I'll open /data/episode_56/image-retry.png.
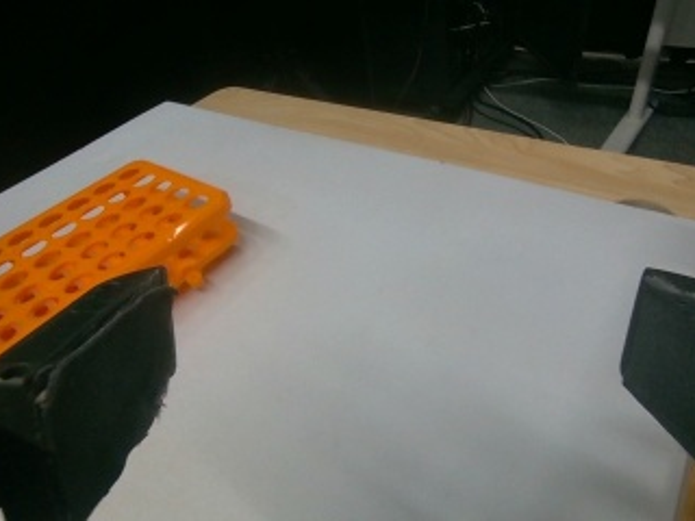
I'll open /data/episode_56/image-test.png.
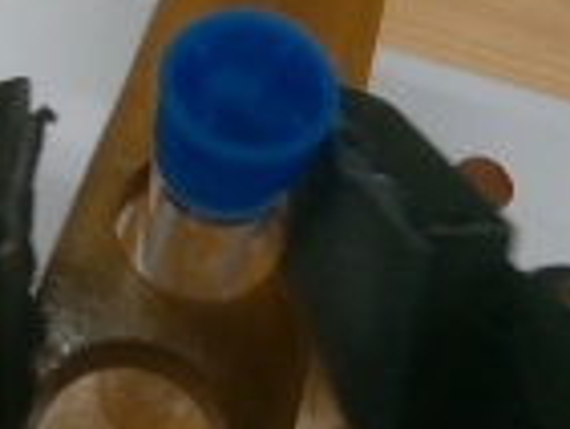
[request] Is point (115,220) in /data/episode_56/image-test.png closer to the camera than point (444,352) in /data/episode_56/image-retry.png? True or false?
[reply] True.
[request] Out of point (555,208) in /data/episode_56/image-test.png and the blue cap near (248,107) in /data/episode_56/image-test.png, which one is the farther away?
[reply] Point (555,208) in /data/episode_56/image-test.png.
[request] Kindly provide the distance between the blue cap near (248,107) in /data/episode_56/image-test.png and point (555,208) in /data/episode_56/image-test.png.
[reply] Roughly 184 mm.
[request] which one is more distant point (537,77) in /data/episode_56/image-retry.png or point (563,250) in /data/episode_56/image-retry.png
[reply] Point (537,77) in /data/episode_56/image-retry.png.
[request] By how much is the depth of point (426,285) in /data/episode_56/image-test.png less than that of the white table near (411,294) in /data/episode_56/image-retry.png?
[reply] 222 mm.
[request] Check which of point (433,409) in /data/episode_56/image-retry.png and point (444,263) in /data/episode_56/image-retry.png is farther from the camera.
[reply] Point (444,263) in /data/episode_56/image-retry.png.
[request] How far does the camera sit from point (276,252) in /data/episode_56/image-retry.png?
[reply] Roughly 349 mm.
